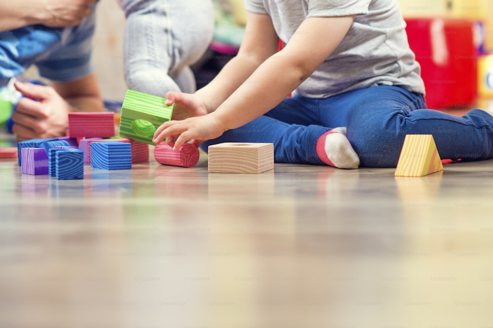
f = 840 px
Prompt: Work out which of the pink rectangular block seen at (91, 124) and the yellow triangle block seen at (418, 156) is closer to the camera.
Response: The yellow triangle block.

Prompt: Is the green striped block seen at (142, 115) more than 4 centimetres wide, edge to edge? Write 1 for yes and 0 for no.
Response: 1

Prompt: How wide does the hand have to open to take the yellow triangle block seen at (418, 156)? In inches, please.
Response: 2.6 inches.

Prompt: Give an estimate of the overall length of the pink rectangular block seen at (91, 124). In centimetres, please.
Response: 7.6 centimetres.

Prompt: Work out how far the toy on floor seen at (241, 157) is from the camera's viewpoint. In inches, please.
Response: 46.3 inches.

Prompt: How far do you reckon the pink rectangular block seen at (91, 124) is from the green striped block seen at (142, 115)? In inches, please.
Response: 6.3 inches.

